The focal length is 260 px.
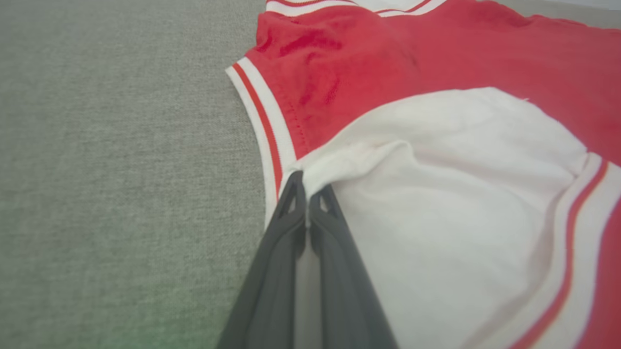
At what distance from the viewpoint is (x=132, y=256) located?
0.09 meters

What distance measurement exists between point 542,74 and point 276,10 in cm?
18.0

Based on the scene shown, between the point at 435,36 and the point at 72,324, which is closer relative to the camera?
the point at 72,324

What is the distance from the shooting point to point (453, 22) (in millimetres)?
194

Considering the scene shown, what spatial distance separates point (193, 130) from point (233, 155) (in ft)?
0.08

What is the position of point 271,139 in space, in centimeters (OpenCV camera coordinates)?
(-1.8, -1.6, 12.1)

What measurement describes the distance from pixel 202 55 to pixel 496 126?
0.552ft

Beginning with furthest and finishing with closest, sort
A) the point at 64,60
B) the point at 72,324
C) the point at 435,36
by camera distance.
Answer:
1. the point at 435,36
2. the point at 64,60
3. the point at 72,324

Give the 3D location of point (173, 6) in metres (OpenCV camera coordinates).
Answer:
(-0.106, -0.130, 0.193)

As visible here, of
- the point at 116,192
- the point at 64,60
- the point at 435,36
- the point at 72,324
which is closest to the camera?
the point at 72,324

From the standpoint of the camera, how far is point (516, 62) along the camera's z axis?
16.2cm

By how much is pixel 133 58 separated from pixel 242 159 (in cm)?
10.2

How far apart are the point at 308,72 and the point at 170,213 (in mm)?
95

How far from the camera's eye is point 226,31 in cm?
17.2

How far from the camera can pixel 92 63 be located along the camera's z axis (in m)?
0.14

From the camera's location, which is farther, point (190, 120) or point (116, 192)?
point (190, 120)

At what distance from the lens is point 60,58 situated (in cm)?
14.8

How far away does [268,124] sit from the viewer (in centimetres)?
12.5

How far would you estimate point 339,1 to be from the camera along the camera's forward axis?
0.586 ft

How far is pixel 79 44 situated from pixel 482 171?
241mm

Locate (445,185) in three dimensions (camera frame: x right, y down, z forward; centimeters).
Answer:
(5.8, 0.5, 11.1)

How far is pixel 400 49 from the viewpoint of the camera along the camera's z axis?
0.494 feet

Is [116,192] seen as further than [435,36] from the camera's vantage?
No
